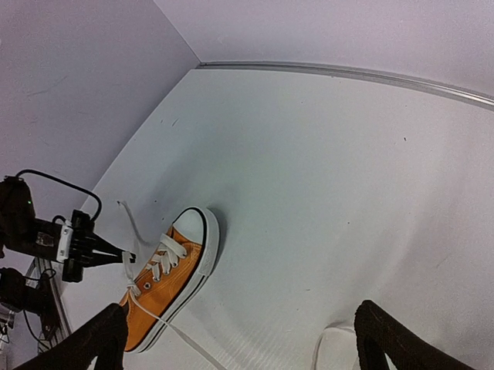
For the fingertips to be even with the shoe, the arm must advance 19 cm.
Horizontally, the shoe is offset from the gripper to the left.
